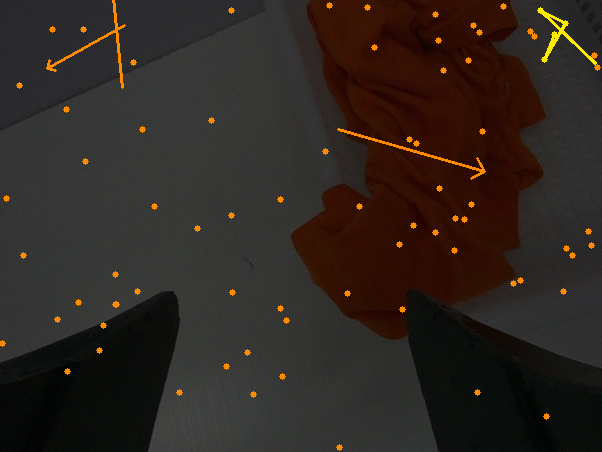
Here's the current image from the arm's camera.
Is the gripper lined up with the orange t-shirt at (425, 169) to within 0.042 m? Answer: No
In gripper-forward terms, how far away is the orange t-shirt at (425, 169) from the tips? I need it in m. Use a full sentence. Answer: For the fingertips to be even with the orange t-shirt at (425, 169), the arm must advance 0.116 m.
